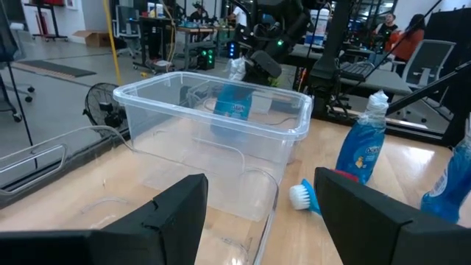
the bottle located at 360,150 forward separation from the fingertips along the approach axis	28 centimetres
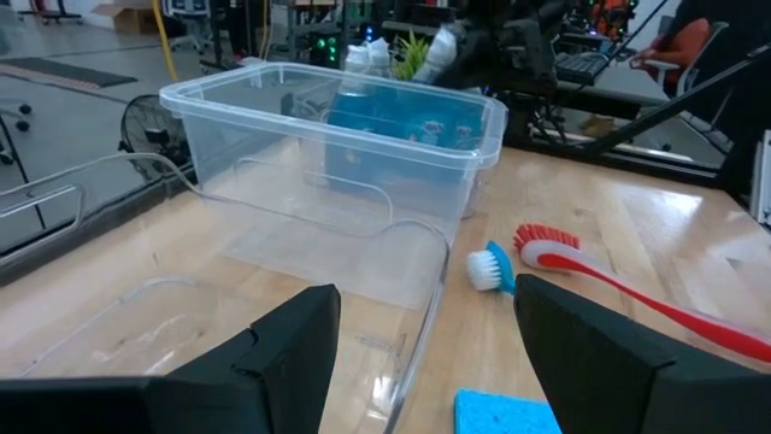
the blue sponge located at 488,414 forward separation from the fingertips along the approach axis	9 centimetres
